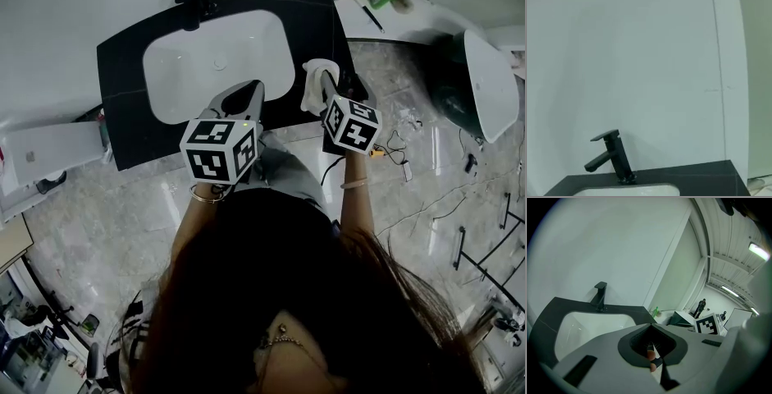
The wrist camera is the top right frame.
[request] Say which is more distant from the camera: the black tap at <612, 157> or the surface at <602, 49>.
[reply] surface at <602, 49>
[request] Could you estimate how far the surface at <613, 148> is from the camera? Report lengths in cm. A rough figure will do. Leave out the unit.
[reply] 42
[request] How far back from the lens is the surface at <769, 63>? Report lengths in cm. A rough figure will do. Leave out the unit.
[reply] 46
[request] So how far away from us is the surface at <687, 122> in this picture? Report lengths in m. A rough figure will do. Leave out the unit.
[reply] 0.41
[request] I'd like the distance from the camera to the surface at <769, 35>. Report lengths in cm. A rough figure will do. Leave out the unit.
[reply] 46
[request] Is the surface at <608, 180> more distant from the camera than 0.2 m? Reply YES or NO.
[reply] YES.
